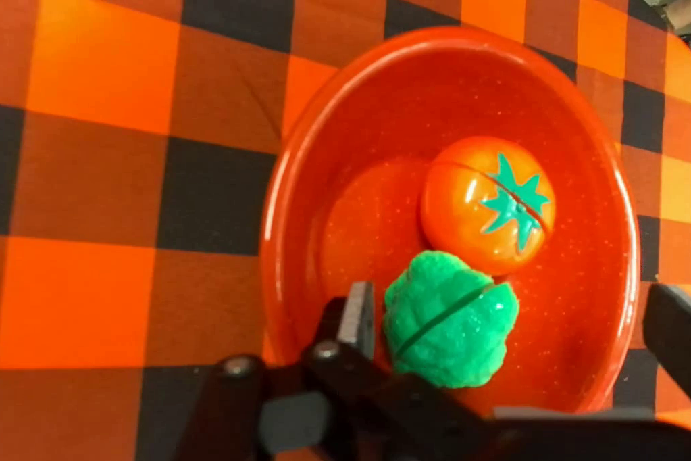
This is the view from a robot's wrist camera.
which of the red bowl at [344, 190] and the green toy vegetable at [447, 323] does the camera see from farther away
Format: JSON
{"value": "red bowl"}
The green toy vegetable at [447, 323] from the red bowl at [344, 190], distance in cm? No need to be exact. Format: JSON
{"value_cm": 7}
